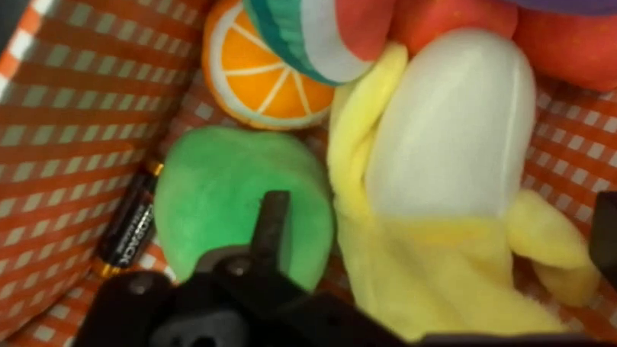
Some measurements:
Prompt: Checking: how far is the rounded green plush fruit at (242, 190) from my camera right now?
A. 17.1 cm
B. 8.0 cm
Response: A

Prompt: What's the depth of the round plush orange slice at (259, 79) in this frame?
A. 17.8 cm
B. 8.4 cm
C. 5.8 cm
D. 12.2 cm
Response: A

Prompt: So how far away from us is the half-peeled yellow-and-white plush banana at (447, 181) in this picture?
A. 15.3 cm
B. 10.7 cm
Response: A

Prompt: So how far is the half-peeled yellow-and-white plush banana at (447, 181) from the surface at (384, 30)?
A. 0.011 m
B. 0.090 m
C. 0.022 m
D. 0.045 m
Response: D

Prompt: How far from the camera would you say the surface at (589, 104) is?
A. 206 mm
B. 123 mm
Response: A

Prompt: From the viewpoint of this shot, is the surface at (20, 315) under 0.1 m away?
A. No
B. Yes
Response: A

